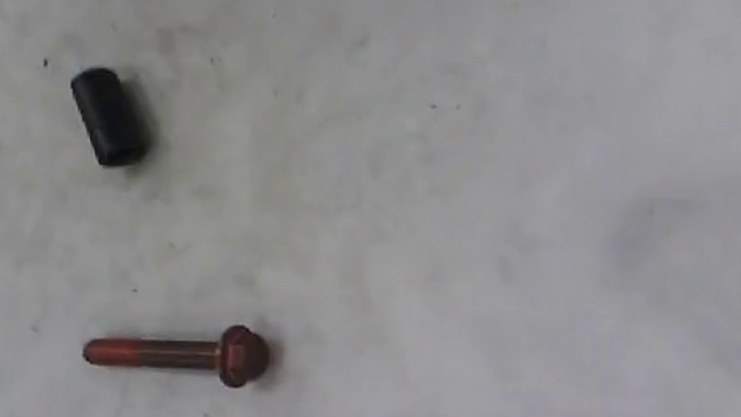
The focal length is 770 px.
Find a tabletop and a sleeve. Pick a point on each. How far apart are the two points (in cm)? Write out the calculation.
Tabletop: pixel (572, 149), depth: about 21.9 cm
Sleeve: pixel (108, 116), depth: about 26.6 cm
Gap across the image: about 14.5 cm
Depth gap = 26.6 - 21.9 = 4.7 cm
Distance = sqrt(gap across the image^2 + depth gap^2) = sqrt(14.5^2 + 4.7^2) = 15.2 cm
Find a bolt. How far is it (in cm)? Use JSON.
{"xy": [179, 354], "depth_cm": 25.5}
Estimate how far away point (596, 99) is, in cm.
21.7
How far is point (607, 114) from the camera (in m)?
0.215
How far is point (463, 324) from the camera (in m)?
0.229
